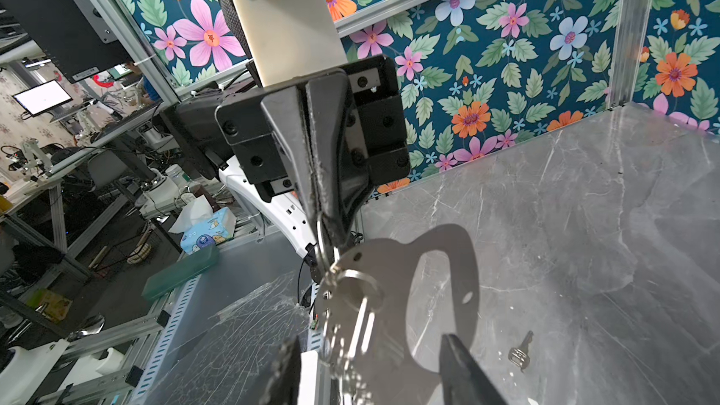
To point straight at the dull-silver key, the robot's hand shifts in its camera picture down.
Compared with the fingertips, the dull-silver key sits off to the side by 21.1 cm to the right.
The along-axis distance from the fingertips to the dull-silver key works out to 19.1 cm.
